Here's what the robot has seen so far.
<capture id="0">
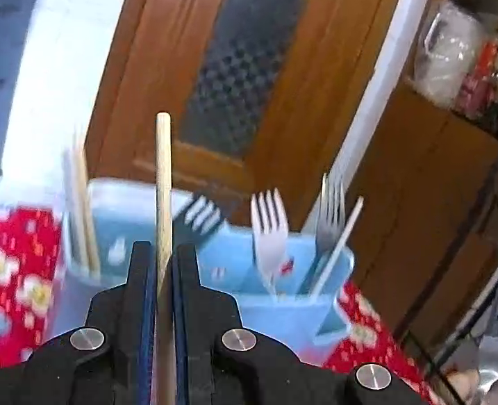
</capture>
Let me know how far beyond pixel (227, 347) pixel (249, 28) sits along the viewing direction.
Taking pixel (227, 347) as the reference, pixel (249, 28) is farther away by 1.225 meters.
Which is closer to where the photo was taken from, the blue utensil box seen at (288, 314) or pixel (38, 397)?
Between the blue utensil box seen at (288, 314) and pixel (38, 397), the one more in the foreground is pixel (38, 397).
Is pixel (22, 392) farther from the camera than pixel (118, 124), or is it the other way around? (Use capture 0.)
From the camera's viewpoint, the farther of pixel (22, 392) and pixel (118, 124) is pixel (118, 124).
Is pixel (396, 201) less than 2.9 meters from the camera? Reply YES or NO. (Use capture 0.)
YES
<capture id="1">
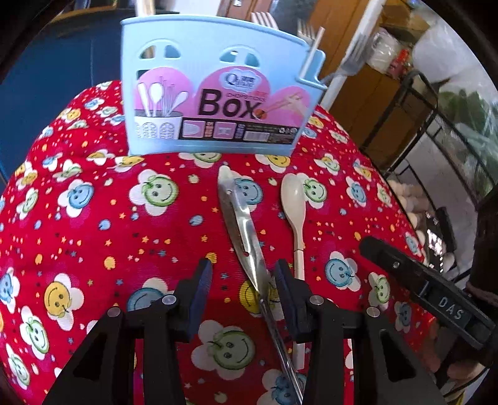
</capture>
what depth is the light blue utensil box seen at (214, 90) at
Judging by eye, the light blue utensil box seen at (214, 90) is 0.126 meters from the camera.
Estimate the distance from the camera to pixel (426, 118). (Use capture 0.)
Seen from the camera, pixel (426, 118) lies at a depth of 1.126 meters.
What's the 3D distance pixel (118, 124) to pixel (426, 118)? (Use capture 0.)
The Euclidean distance from pixel (118, 124) to pixel (426, 118) measures 0.978 meters.
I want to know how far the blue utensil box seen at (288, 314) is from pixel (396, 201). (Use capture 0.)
The straight-line distance between the blue utensil box seen at (288, 314) and pixel (396, 201) is 1.022 meters.
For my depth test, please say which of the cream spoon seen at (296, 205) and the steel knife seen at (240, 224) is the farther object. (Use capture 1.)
Checking the cream spoon seen at (296, 205) against the steel knife seen at (240, 224), the farther from the camera turns out to be the cream spoon.
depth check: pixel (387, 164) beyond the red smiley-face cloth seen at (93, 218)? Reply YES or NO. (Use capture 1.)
YES
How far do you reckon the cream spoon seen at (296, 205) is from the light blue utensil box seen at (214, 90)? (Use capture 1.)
The distance from the cream spoon seen at (296, 205) to the light blue utensil box seen at (214, 90) is 0.119 meters.
